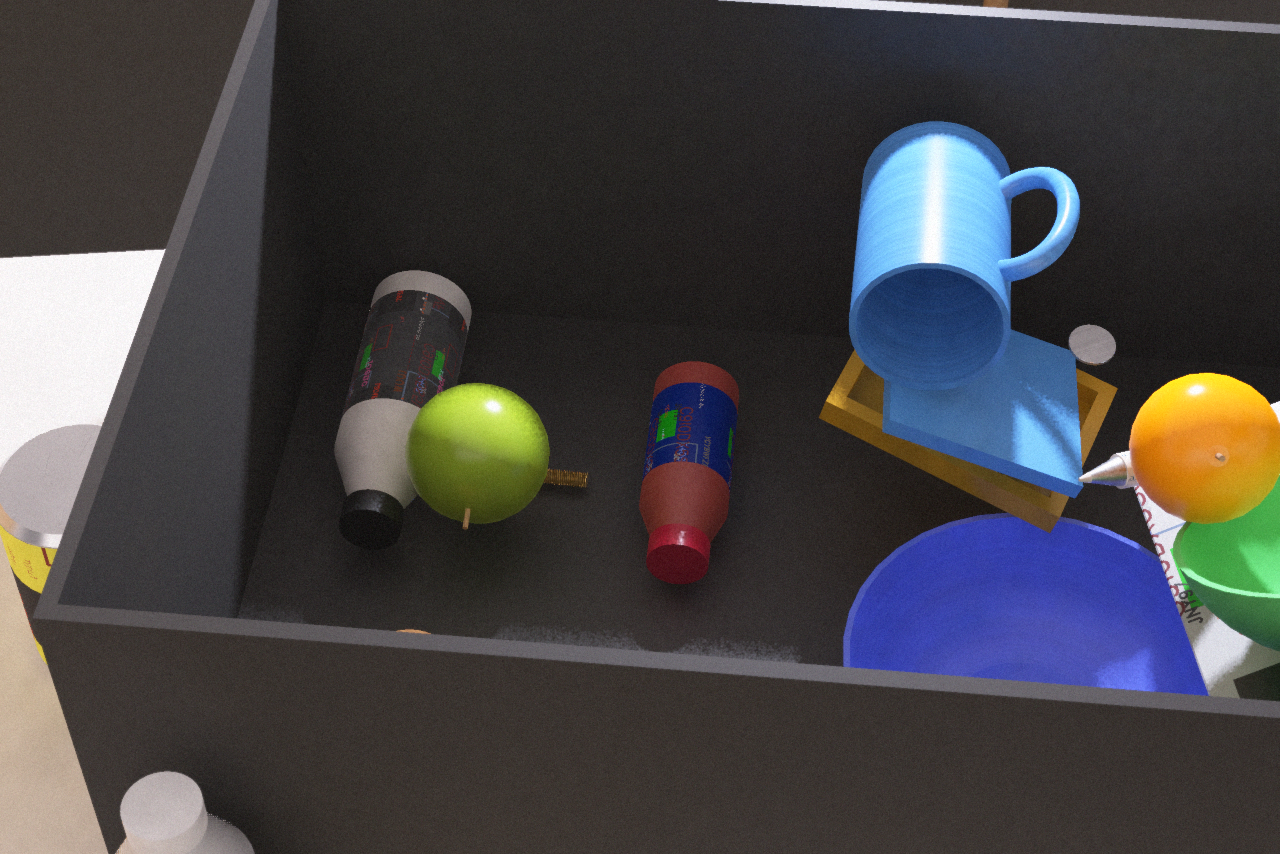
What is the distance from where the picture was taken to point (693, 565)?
1071mm

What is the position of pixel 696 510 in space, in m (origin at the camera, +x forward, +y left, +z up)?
(1.075, -0.027, -0.040)

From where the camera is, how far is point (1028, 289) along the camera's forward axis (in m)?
1.169

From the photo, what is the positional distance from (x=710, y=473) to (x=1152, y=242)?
26.0cm

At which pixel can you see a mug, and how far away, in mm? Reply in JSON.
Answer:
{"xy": [951, 226], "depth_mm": 992}

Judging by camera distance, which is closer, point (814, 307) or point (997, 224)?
point (997, 224)

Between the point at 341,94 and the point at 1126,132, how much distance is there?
0.389 meters

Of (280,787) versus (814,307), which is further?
(814,307)

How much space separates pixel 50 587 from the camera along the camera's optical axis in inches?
31.97

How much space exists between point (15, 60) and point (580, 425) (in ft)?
6.366

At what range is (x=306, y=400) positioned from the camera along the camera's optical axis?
1.176 meters

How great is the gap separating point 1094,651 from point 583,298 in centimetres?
33.8

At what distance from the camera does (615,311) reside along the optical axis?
121.1 cm

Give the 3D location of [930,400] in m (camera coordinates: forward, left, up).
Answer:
(1.018, -0.133, 0.012)

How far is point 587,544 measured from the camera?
1.108m

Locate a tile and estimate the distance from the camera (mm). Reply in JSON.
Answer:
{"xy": [1002, 416], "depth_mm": 1028}

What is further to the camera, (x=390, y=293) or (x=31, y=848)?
(x=390, y=293)

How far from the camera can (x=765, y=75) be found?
108.4 centimetres

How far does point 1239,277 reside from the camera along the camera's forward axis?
1.148 metres
